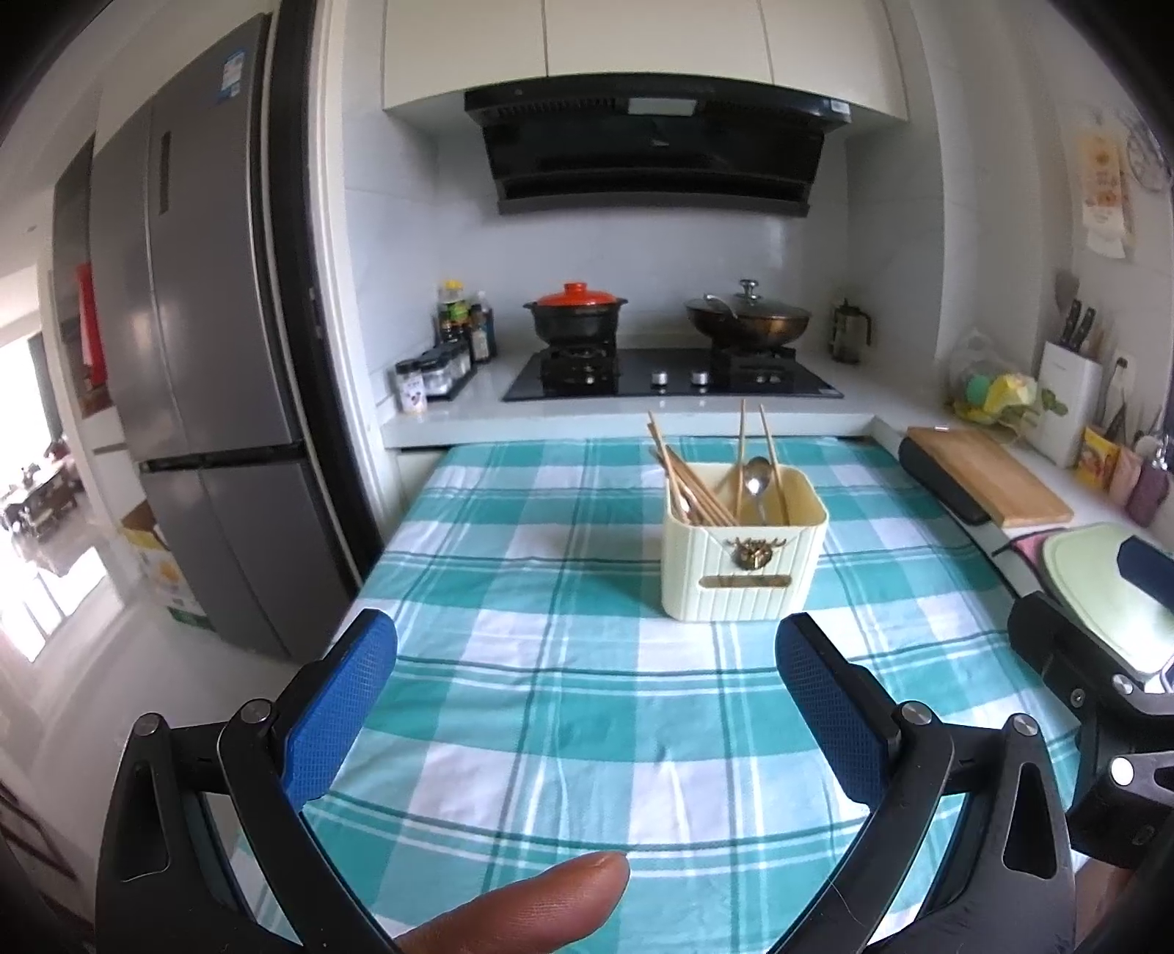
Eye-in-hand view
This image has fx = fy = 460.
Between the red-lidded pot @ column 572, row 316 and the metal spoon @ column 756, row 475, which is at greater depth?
The red-lidded pot

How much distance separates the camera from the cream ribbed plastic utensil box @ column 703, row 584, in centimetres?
43.4cm

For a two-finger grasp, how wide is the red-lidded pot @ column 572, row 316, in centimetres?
20.0cm

